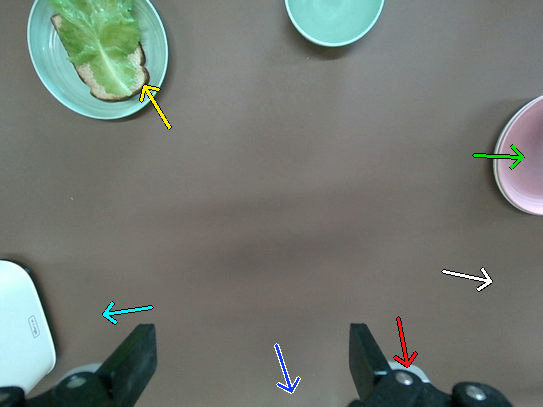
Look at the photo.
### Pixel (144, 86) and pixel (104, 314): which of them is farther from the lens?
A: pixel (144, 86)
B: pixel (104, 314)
B: pixel (104, 314)

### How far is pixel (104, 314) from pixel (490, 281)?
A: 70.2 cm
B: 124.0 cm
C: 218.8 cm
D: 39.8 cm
A: 70.2 cm

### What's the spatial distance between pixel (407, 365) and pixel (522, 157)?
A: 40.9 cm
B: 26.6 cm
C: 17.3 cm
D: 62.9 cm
A: 40.9 cm

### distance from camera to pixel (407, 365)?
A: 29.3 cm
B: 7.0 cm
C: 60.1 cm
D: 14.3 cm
C: 60.1 cm

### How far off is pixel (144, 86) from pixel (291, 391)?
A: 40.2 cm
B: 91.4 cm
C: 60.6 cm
C: 60.6 cm

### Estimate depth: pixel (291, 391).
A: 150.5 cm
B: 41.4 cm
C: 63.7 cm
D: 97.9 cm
C: 63.7 cm

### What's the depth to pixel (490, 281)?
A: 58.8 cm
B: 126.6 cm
A: 58.8 cm

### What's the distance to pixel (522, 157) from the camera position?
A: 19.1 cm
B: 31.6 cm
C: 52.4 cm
C: 52.4 cm

